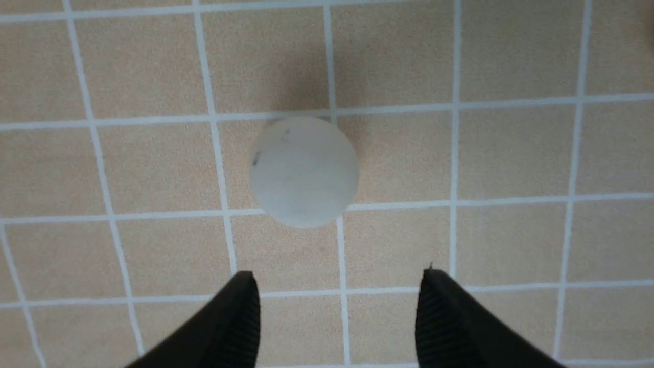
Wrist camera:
Is distance camera to the ball at (304, 171) smaller than 8 centimeters? True or false? -> False
Please give distance of pixel (104, 76) from pixel (464, 30). No need to be exact. -> Approx. 14 centimeters
How far does pixel (150, 268) lie from the point of view of this shot? No need to be exact. -> Approx. 20 centimeters
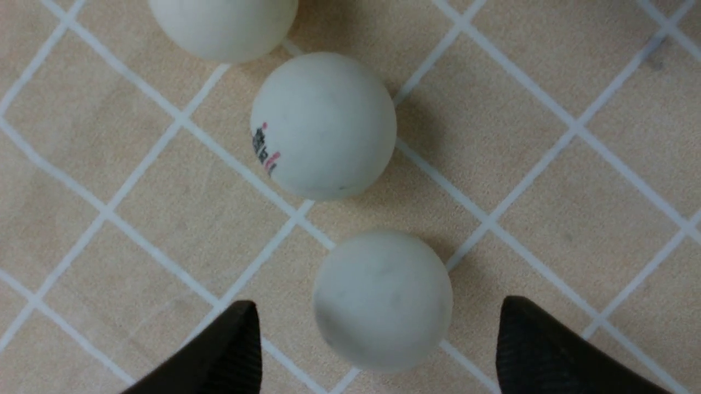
Is distance camera to the logo ball at (323, 126) smaller than 9 centimeters? True or false? -> False
Please give distance of pixel (549, 190) from the logo ball at (323, 126). No need to be exact. -> Approx. 8 centimeters
How far does the plain white ball at (383, 297) lie from the point of view of this shot? No need to be exact. -> Approx. 13 centimeters
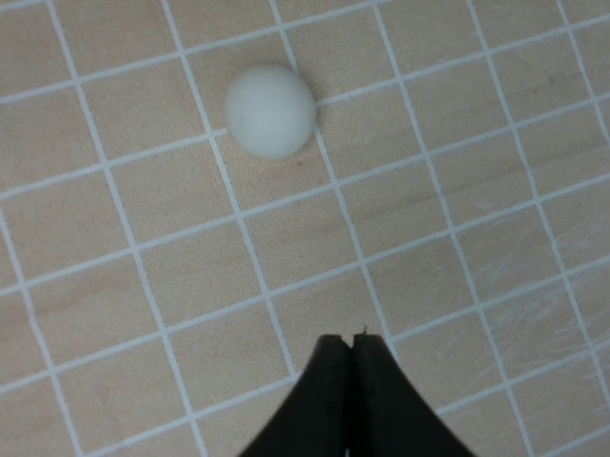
Is distance camera to the ball at (271, 111) smaller than 17 centimeters? True or false? -> False
Please give distance of the ball at (271, 111) from pixel (609, 437). No need to be exact. -> Approx. 23 centimeters
How far does pixel (246, 219) lie from the point of view of this shot? No need to be exact. -> Approx. 27 centimeters
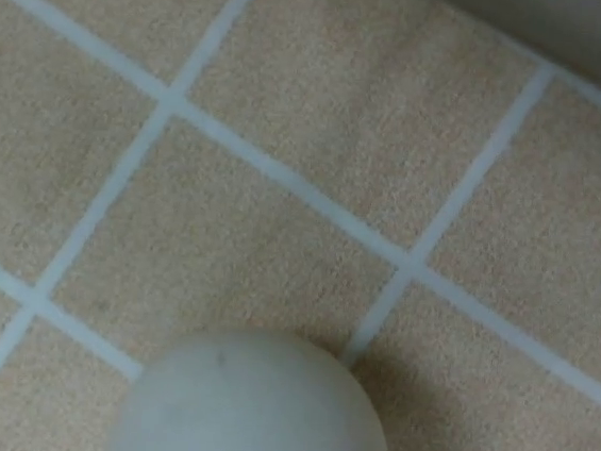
Is distance camera to pixel (449, 48) smaller than 20 centimeters? True or false? -> True
Please give distance of pixel (543, 382) from pixel (45, 1). No need to be exact. -> Approx. 10 centimeters
How far does pixel (45, 1) lie from the point of view of this shot? No need to be exact. -> Approx. 15 centimeters
